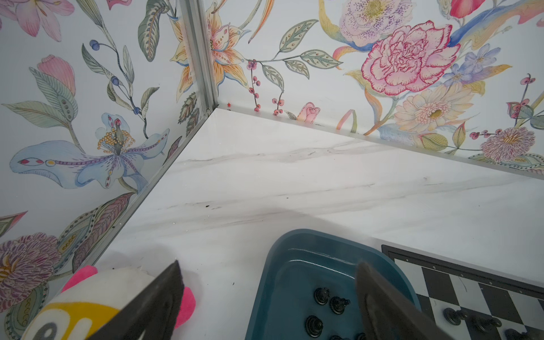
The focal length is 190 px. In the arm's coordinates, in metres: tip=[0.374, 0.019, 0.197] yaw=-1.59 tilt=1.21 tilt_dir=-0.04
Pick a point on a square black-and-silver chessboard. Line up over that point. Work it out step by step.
Square black-and-silver chessboard: at (458, 287)
Spot straight below the gripper: (259, 314)
Offset right in the image ≈ 0.261 m
Offset up in the image ≈ 0.031 m
Image right, in the arm's axes = (cos(yaw), sin(yaw)) = (cos(-1.59), sin(-1.59)) = (-0.019, -1.000)
Image up, in the arm's axes = (-sin(yaw), cos(yaw)) = (1.000, -0.019)
Move = offset right * image right + offset up * image up = 0.261 * (-0.019, -1.000) + 0.031 * (1.000, -0.019) = (0.026, -0.262) m
New position = tip + move = (0.374, 0.019) + (0.026, -0.262) = (0.400, -0.243) m
Length of the move = sqrt(0.026^2 + (-0.262)^2) = 0.263 m
Already lined up (within 0.02 m)? 0.263 >= 0.02, so no
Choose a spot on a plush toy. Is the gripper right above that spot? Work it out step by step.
Plush toy: at (95, 294)
Spot straight below the gripper: (259, 314)
Offset right in the image ≈ -0.153 m
Offset up in the image ≈ 0.014 m
Image right, in the arm's axes = (cos(yaw), sin(yaw)) = (cos(-1.59), sin(-1.59)) = (-0.019, -1.000)
Image up, in the arm's axes = (-sin(yaw), cos(yaw)) = (1.000, -0.019)
Move = offset right * image right + offset up * image up = -0.153 * (-0.019, -1.000) + 0.014 * (1.000, -0.019) = (0.017, 0.153) m
New position = tip + move = (0.374, 0.019) + (0.017, 0.153) = (0.391, 0.172) m
Length of the move = sqrt(0.017^2 + 0.153^2) = 0.154 m
Lined up (within 0.02 m)? 0.154 >= 0.02, so no
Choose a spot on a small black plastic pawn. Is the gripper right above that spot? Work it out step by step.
Small black plastic pawn: at (322, 293)
Spot straight below the gripper: (259, 314)
Offset right in the image ≈ 0.079 m
Offset up in the image ≈ 0.026 m
Image right, in the arm's axes = (cos(yaw), sin(yaw)) = (cos(-1.59), sin(-1.59)) = (-0.019, -1.000)
Image up, in the arm's axes = (-sin(yaw), cos(yaw)) = (1.000, -0.019)
Move = offset right * image right + offset up * image up = 0.079 * (-0.019, -1.000) + 0.026 * (1.000, -0.019) = (0.024, -0.079) m
New position = tip + move = (0.374, 0.019) + (0.024, -0.079) = (0.398, -0.060) m
Length of the move = sqrt(0.024^2 + (-0.079)^2) = 0.083 m
Lined up (within 0.02 m)? 0.083 >= 0.02, so no
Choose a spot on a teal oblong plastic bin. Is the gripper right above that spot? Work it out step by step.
Teal oblong plastic bin: at (312, 260)
Spot straight below the gripper: (259, 314)
Offset right in the image ≈ 0.076 m
Offset up in the image ≈ 0.064 m
Image right, in the arm's axes = (cos(yaw), sin(yaw)) = (cos(-1.59), sin(-1.59)) = (-0.019, -1.000)
Image up, in the arm's axes = (-sin(yaw), cos(yaw)) = (1.000, -0.019)
Move = offset right * image right + offset up * image up = 0.076 * (-0.019, -1.000) + 0.064 * (1.000, -0.019) = (0.063, -0.077) m
New position = tip + move = (0.374, 0.019) + (0.063, -0.077) = (0.437, -0.058) m
Length of the move = sqrt(0.063^2 + (-0.077)^2) = 0.099 m
Lined up (within 0.02 m)? 0.099 >= 0.02, so no
